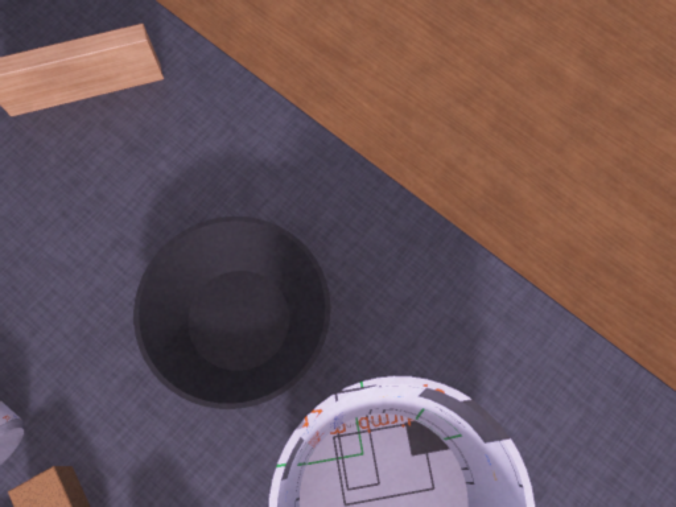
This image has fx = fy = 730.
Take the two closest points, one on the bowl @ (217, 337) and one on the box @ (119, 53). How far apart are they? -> 14.9 centimetres
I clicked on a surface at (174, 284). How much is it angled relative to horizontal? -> 54°
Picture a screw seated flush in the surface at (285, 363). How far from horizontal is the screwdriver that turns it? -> 36°
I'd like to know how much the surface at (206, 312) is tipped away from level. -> 0°
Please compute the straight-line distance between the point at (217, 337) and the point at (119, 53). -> 23.3 centimetres
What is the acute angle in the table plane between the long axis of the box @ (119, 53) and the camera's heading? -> 73°
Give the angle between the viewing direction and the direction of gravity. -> 17°
